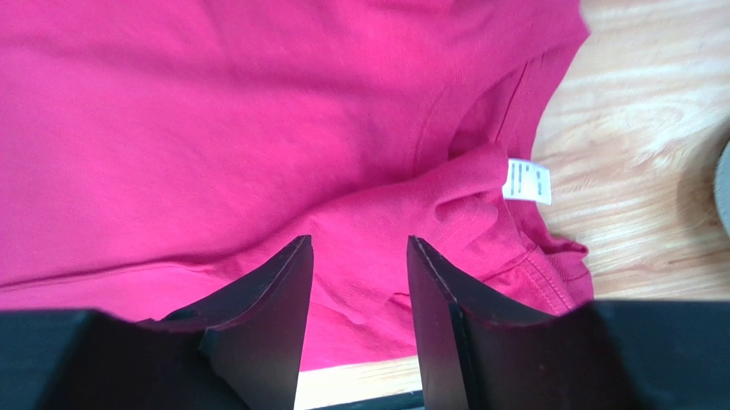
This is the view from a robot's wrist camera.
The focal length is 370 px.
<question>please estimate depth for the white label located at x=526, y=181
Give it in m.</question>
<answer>Roughly 0.218 metres.</answer>
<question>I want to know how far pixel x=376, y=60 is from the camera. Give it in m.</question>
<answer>Roughly 0.209 metres.</answer>
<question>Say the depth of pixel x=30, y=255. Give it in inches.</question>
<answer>Roughly 9.9 inches.</answer>
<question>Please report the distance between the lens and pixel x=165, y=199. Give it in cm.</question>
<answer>Roughly 23.7 centimetres.</answer>
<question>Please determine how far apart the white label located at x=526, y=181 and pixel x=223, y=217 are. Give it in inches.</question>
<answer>Roughly 7.5 inches.</answer>
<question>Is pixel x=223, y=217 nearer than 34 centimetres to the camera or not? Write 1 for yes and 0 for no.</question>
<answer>1</answer>
